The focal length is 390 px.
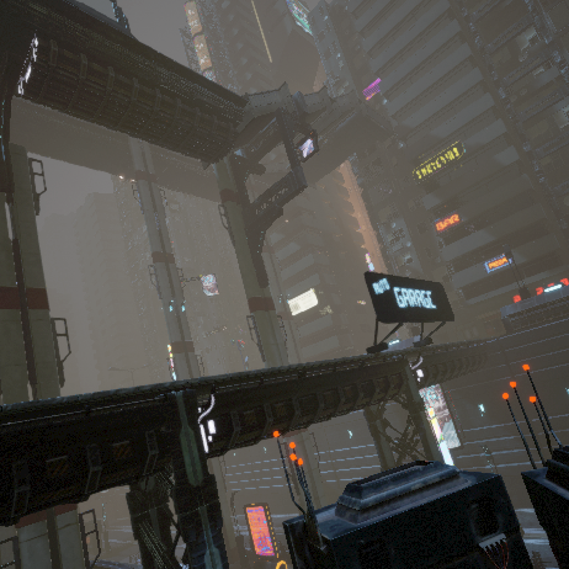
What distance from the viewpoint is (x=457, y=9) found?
46510 millimetres

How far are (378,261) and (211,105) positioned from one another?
59898mm

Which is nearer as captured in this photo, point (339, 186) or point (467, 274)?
point (467, 274)

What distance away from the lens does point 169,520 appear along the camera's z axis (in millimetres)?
10934

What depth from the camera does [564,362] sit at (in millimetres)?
26685

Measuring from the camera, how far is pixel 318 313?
5607 centimetres

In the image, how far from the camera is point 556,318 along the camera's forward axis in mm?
28239

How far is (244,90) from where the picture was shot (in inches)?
2693

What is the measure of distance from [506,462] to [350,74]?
47049 mm

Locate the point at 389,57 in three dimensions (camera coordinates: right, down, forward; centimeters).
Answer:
(1166, -2512, 4798)

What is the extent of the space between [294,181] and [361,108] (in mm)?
19327

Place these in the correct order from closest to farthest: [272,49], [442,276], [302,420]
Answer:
[302,420] < [442,276] < [272,49]

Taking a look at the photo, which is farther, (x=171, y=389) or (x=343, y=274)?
(x=343, y=274)

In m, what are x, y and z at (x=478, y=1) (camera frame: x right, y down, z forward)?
(19.83, -28.73, 45.11)

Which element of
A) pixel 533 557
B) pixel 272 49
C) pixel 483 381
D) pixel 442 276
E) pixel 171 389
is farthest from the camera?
pixel 272 49

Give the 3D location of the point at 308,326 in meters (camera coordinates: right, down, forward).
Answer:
(3.26, 6.26, 55.42)

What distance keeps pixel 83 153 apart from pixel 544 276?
4598cm

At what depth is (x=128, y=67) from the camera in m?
20.9

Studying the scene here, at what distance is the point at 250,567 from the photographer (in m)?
27.9

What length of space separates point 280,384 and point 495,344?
23.2m

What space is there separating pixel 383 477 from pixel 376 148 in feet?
162

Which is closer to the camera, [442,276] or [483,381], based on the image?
[483,381]

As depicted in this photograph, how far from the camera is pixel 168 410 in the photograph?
9216 mm
